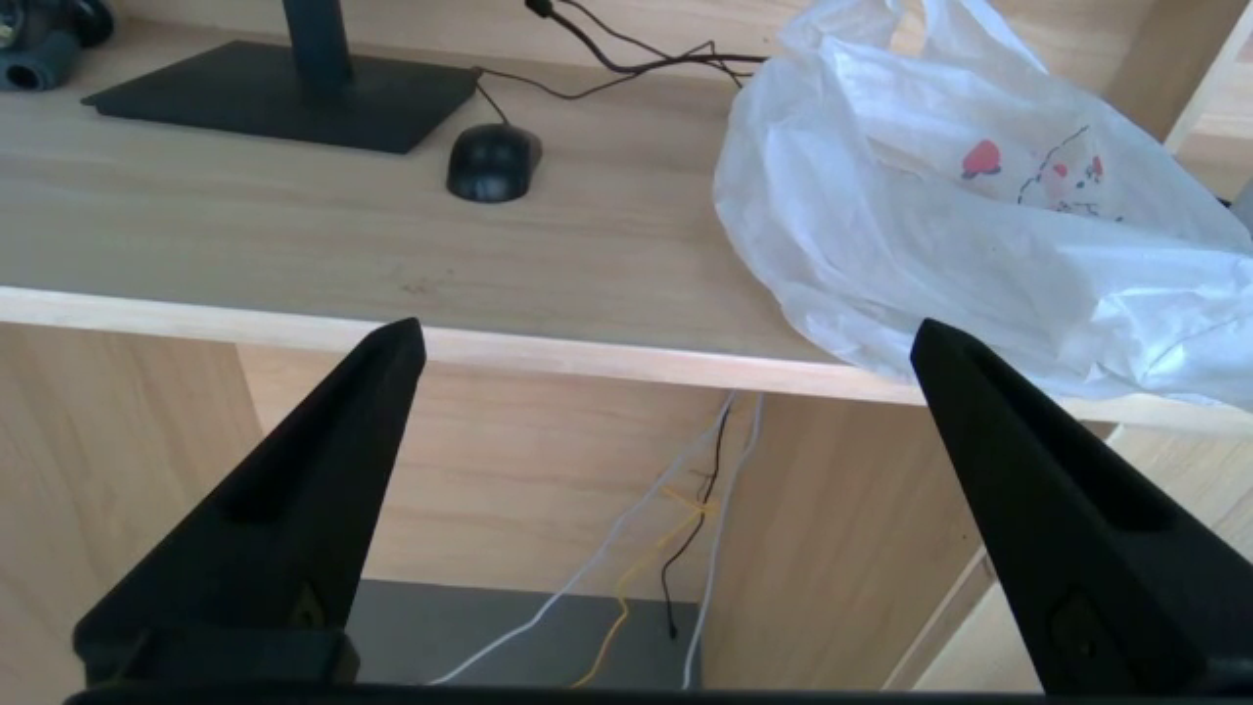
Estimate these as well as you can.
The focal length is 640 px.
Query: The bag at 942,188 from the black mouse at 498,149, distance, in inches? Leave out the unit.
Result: 10.3
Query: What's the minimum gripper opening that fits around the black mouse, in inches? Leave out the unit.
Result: 2.0
